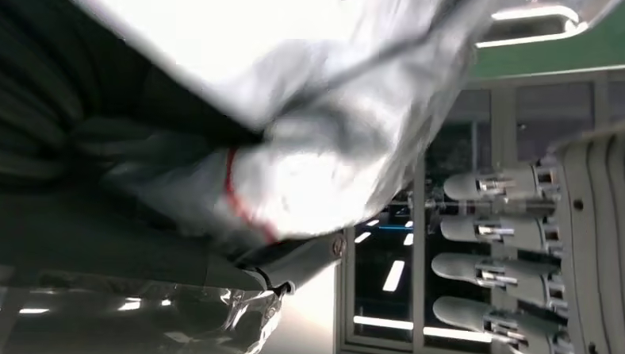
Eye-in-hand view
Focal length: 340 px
range to the point at (477,107): 2.64m
Euclidean distance the point at (516,132) to the point at (523,143): 0.09m
the point at (523,143) depth from viewpoint: 2.58m
Euclidean the point at (477,107)–the point at (299,331): 2.58m
